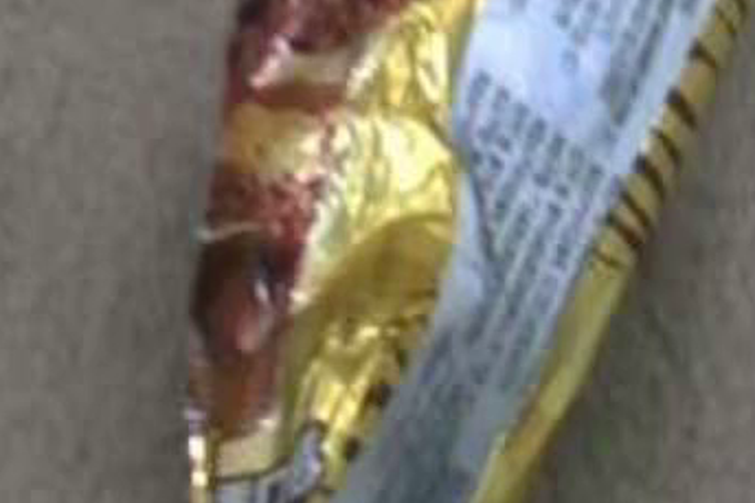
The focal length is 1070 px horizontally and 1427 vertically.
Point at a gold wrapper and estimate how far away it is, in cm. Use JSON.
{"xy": [470, 56], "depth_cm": 15.5}
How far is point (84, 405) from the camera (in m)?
0.166
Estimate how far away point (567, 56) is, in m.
0.157
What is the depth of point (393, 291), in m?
0.144
